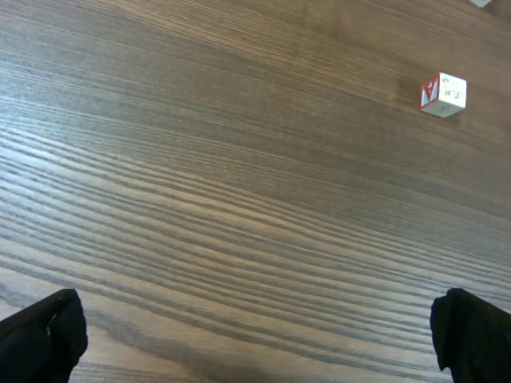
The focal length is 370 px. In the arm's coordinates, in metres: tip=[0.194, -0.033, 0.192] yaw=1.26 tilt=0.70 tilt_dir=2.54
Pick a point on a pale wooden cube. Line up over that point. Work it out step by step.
Pale wooden cube: pixel (445, 90)
Spot straight below the gripper: (199, 273)
Offset right in the picture ~ 0.218 m
Offset up in the picture ~ 0.167 m
Picture right, in the arm's axes = (cos(yaw), sin(yaw)) = (cos(1.26), sin(1.26)) = (0.306, 0.952)
Picture up, in the arm's axes = (-sin(yaw), cos(yaw)) = (-0.952, 0.306)
Move = offset right * picture right + offset up * picture up = 0.218 * (0.306, 0.952) + 0.167 * (-0.952, 0.306) = (-0.092, 0.259) m
New position = tip + move = (0.194, -0.033) + (-0.092, 0.259) = (0.102, 0.226) m
Distance to move = sqrt((-0.092)**2 + 0.259**2) = 0.275 m
Lined up already (within 0.02 m)? 0.275 >= 0.02, so no
